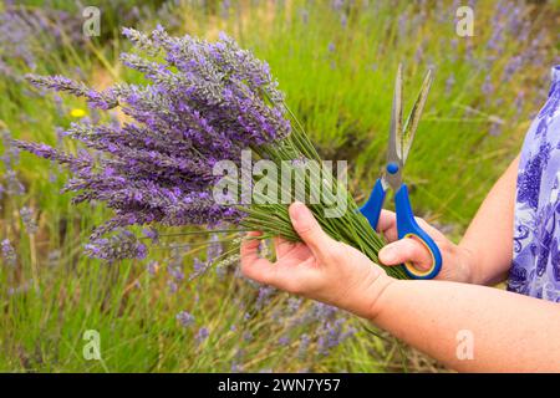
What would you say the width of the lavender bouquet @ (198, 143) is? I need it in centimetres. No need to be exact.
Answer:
21 centimetres
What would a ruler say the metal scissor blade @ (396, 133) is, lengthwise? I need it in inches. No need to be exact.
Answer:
5 inches
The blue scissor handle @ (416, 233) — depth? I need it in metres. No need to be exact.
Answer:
1.01 metres
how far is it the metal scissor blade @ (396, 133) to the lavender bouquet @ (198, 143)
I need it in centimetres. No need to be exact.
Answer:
21 centimetres
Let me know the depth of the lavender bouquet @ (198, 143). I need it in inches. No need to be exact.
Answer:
36 inches
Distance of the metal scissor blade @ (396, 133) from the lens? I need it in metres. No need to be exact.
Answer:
1.00 metres
